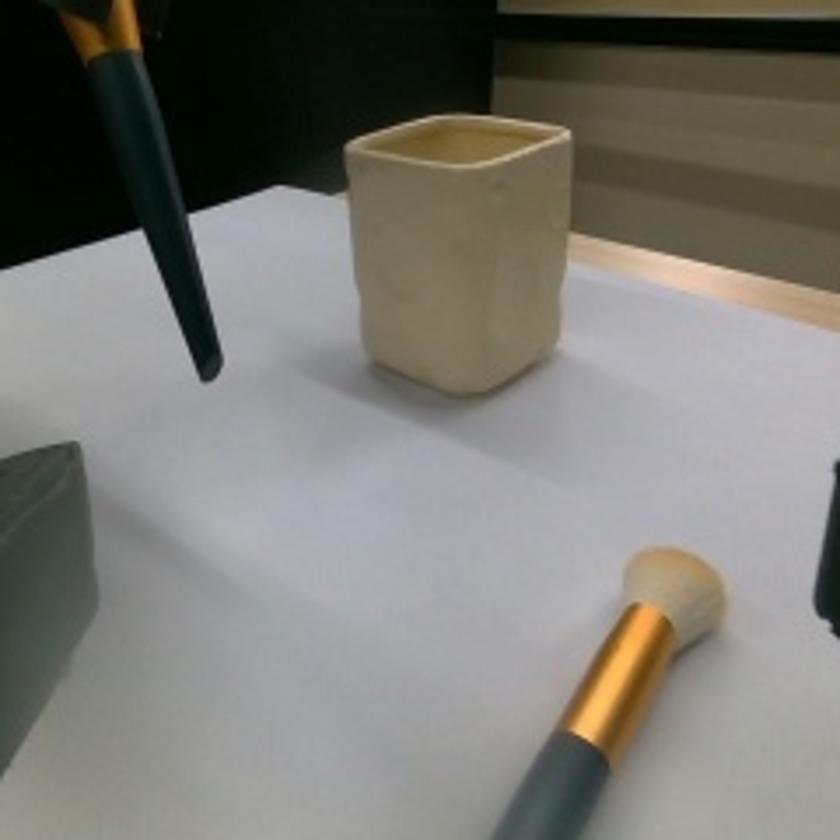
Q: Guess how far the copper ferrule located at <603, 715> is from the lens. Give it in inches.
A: 7.5
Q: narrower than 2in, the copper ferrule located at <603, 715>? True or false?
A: true
